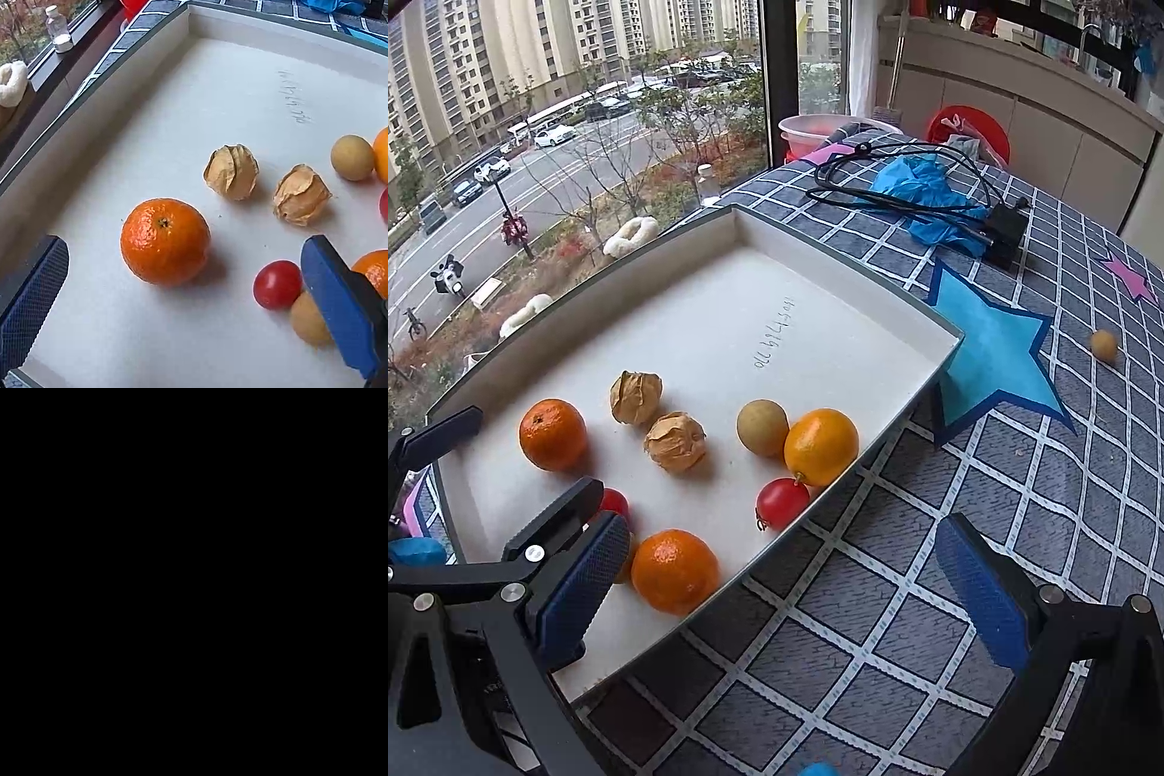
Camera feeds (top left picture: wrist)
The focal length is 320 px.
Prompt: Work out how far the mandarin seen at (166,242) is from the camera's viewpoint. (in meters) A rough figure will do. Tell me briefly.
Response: I'd estimate 0.12m.

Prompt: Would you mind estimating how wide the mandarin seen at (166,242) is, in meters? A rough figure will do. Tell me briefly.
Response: I'd put it at 0.04m.

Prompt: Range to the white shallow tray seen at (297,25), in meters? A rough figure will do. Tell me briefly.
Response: About 0.24m from the camera.

